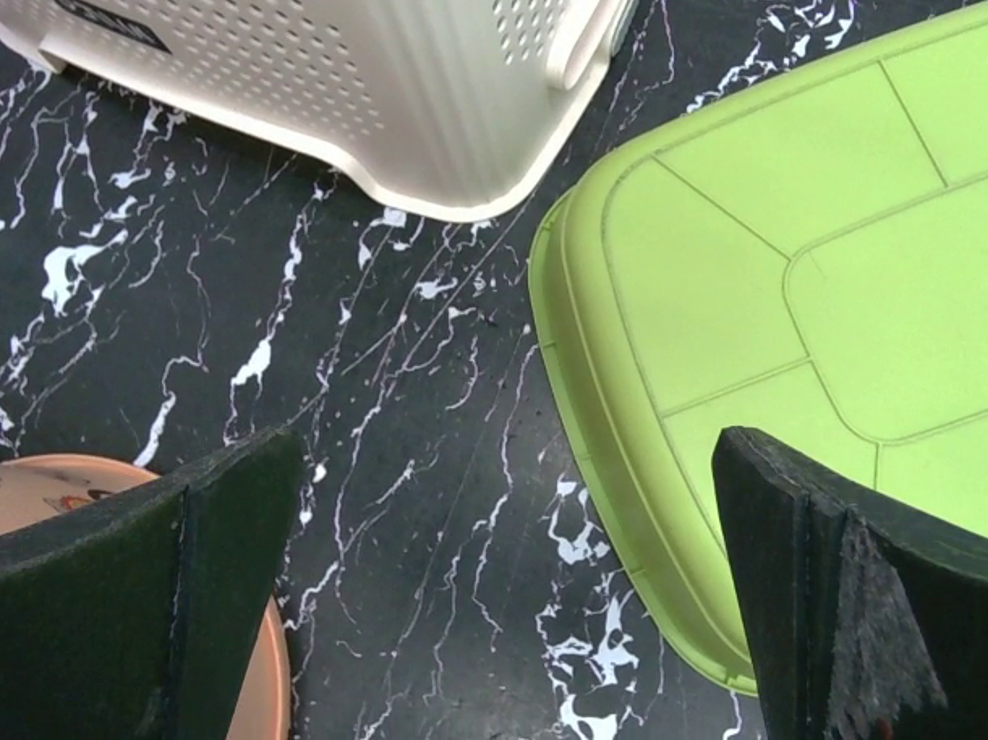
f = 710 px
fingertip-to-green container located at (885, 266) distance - 20.1 cm.
